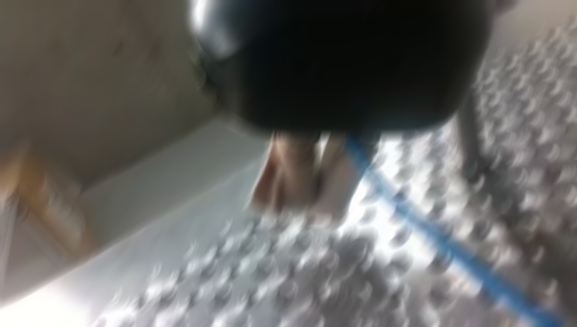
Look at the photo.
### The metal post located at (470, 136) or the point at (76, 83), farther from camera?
the point at (76, 83)

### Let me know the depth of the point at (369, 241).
167mm

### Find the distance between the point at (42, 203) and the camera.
1330mm

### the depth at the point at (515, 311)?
123mm

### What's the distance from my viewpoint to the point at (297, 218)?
196mm

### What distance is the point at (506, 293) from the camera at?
126mm

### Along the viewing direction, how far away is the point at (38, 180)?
1467mm

